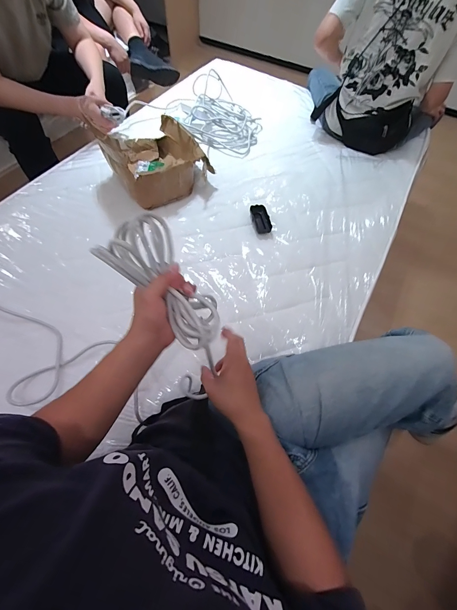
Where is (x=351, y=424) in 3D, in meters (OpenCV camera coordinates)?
(0.204, 0.199, 0.451)

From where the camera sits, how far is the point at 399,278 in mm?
1450

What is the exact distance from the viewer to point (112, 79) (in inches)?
48.89

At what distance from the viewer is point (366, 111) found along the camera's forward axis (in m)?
1.02

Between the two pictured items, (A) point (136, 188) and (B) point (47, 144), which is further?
(B) point (47, 144)

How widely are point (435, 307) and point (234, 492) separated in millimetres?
1450

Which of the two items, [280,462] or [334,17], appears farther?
[334,17]

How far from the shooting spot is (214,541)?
307 millimetres

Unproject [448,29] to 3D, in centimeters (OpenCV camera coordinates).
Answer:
(67.5, -84.3, 83.3)

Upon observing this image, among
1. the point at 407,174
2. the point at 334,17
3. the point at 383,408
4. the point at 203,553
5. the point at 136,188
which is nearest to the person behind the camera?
the point at 203,553

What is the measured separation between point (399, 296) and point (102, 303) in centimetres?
139.4

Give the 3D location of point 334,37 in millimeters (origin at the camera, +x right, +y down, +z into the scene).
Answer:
(364, -915, 930)

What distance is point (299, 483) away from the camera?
1.301 ft

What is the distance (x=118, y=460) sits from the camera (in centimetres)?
28.2

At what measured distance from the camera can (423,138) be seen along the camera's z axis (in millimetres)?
1237

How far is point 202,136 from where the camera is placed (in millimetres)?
1060

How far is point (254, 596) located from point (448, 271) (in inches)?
65.87

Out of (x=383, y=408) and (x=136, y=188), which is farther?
(x=136, y=188)

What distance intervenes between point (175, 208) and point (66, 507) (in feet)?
2.75

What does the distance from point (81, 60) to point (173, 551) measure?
1.60 m

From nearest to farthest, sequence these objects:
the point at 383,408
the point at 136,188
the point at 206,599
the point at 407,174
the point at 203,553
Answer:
1. the point at 206,599
2. the point at 203,553
3. the point at 383,408
4. the point at 136,188
5. the point at 407,174

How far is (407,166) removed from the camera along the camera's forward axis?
1.08m

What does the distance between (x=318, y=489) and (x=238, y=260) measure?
0.57 metres
